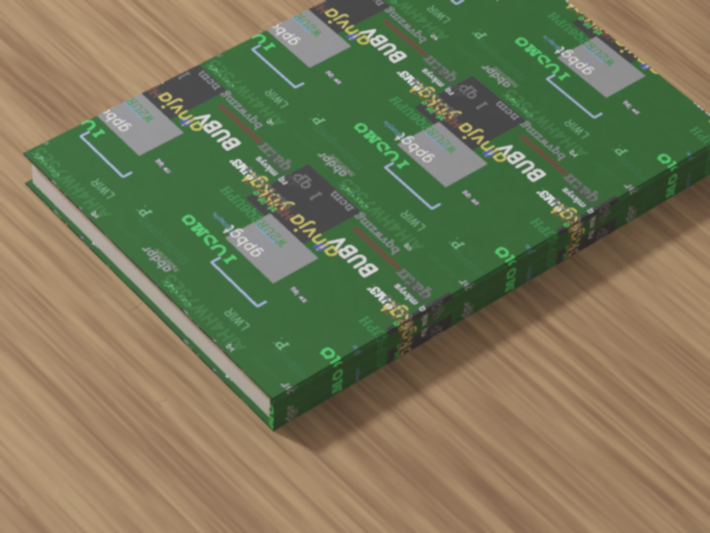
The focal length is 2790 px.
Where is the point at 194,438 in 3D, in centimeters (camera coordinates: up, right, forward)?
(-5.1, -4.7, 82.7)

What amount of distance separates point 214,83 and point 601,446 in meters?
0.18

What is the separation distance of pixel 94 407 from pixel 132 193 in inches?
3.06

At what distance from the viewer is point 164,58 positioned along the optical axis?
0.94m

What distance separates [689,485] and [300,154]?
16.8 cm

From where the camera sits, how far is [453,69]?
921 mm

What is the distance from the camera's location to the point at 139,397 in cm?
83.7

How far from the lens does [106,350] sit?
2.787 feet

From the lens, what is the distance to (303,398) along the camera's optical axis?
0.83 m

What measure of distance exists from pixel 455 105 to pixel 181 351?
13.0 cm

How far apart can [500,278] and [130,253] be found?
114 mm

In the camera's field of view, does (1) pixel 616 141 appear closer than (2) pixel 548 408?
No

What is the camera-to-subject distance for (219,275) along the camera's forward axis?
853 millimetres

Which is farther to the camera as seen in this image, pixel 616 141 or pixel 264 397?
pixel 616 141

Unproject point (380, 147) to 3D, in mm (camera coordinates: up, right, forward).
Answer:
(38, 8, 895)

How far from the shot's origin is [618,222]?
89.2 cm

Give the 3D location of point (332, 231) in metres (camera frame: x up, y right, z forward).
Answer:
(0.011, -0.007, 0.868)

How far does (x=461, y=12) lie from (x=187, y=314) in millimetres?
165

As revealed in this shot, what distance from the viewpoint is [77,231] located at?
0.88m

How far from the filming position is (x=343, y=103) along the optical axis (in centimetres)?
90.8
